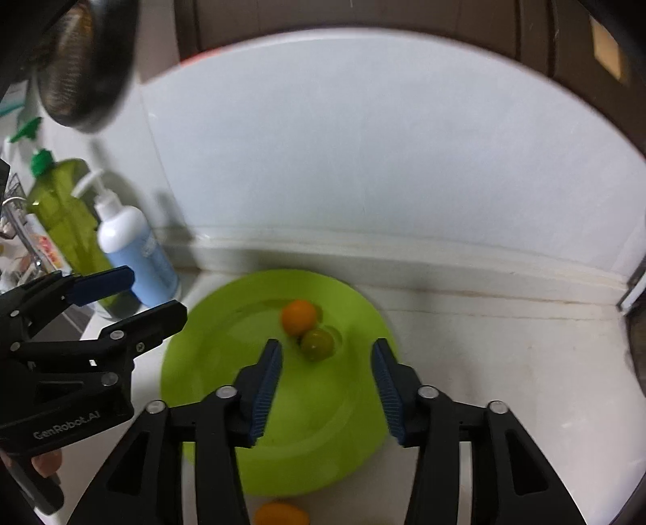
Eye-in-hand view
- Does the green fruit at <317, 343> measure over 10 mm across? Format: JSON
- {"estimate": true}
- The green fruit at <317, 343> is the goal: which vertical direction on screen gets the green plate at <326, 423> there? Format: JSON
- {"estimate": "up"}
